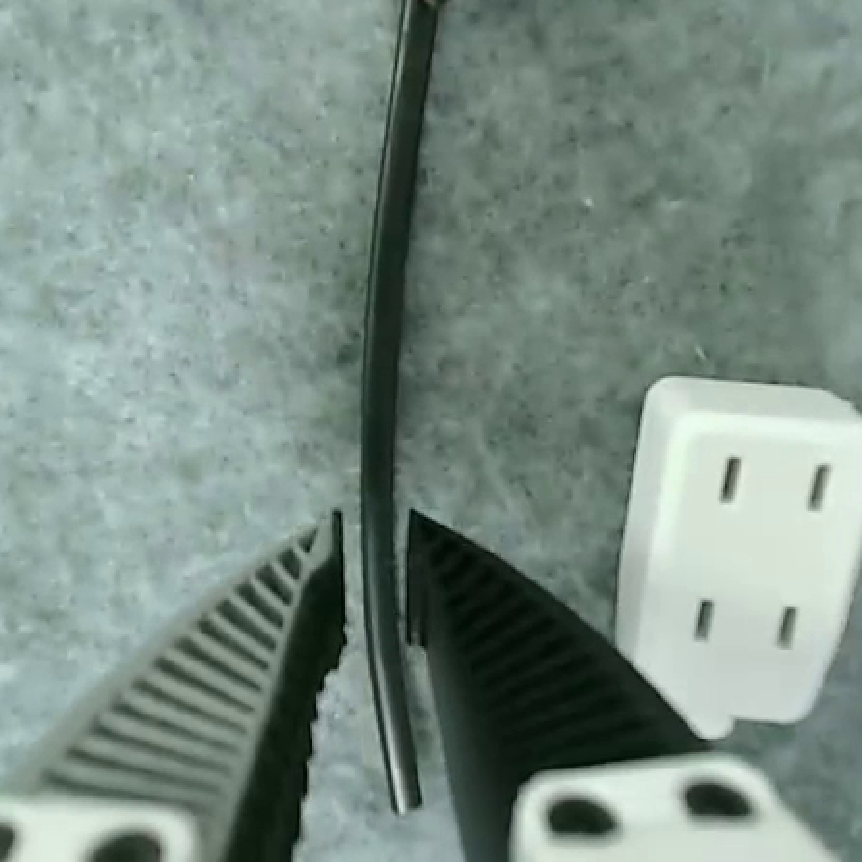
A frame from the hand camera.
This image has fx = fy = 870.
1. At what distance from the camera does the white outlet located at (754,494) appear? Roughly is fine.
12 centimetres
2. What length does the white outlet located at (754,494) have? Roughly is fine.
6 centimetres
